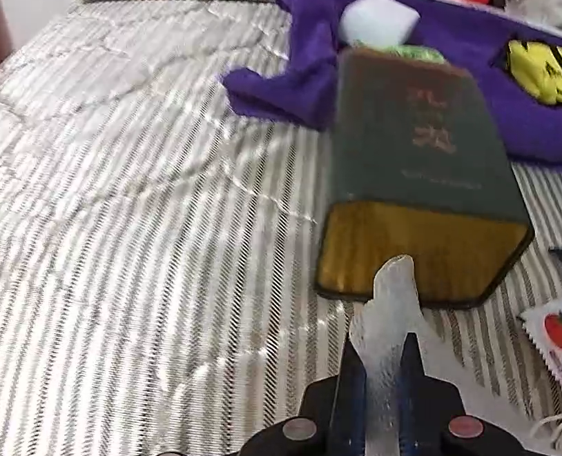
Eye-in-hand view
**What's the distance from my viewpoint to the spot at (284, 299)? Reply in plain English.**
The camera sees the spot at (284, 299) at a depth of 0.182 m.

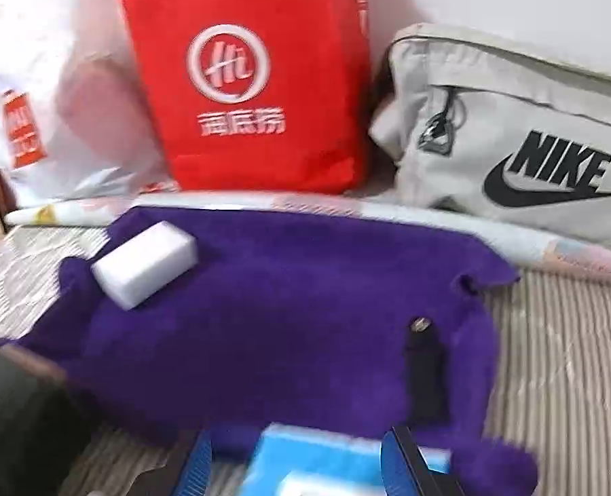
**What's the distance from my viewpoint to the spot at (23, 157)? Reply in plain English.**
The camera sees the spot at (23, 157) at a depth of 0.439 m.

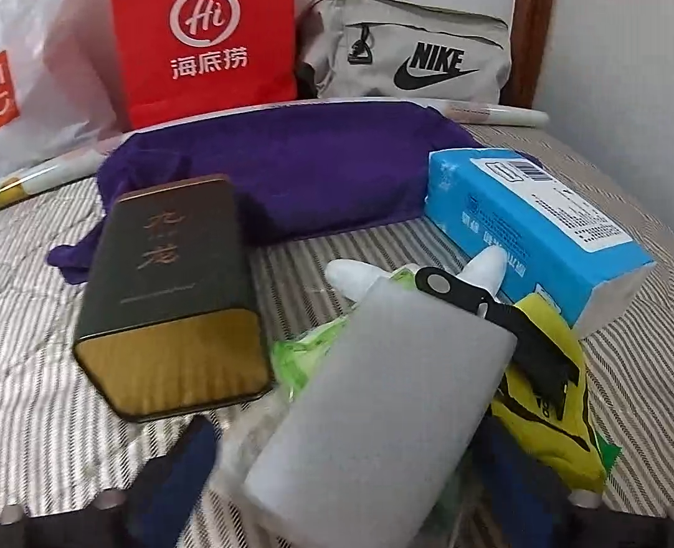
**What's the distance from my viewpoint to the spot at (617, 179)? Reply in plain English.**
The camera sees the spot at (617, 179) at a depth of 0.546 m.

